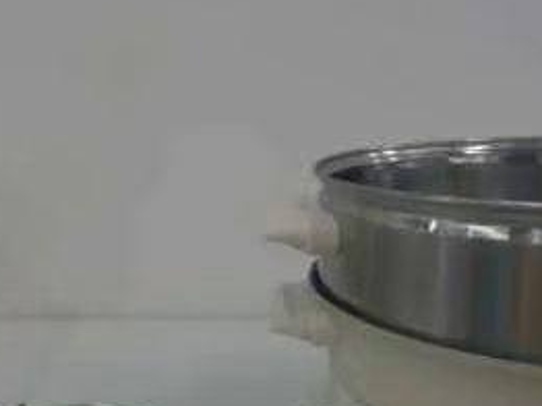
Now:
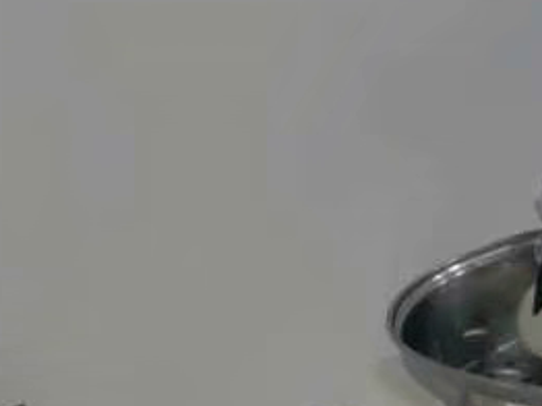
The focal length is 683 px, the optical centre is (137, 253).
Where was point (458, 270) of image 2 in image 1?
[392, 155]
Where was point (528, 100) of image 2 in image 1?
[513, 45]
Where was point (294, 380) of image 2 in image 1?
[238, 253]
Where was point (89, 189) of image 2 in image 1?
[97, 32]
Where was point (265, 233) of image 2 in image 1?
[246, 112]
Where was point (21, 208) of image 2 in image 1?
[30, 35]
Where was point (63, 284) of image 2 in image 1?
[52, 116]
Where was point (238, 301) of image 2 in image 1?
[206, 169]
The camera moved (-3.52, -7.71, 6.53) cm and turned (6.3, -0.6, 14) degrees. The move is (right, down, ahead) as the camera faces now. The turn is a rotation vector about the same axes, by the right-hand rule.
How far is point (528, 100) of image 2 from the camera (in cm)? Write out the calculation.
Same point in image 1: (513, 45)
Lens distortion: small
Without the rotation = (513, 45) rotated by (-6.3, 0.6, -14) degrees = (459, 41)
Disparity in x = 459 − 528 = -69 px
Pixels from centre = 459 − 137 = 322 px
Depth = (focal length × move right − pixels from centre × move ahead) ÷ disparity = (683 × (-3.52) − 322 × 6.53) ÷ (-69) = (-2404.16 − 2102.66) ÷ (-69) = -4506.82 ÷ (-69) = 65.3 cm
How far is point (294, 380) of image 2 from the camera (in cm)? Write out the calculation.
Same point in image 1: (238, 253)
Lens distortion: small
Without the rotation = (238, 253) rotated by (-6.3, 0.6, -14) degrees = (252, 302)
Disparity in y = 302 − 380 = -78 px
Pixels from centre = 302 − 253 = 49 px
Depth = (focal length × move down − pixels from centre × move ahead) ÷ disparity = (683 × (-7.71) − 49 × 6.53) ÷ (-78) = (-5265.93 − 319.97) ÷ (-78) = -5585.9 ÷ (-78) = 71.6 cm
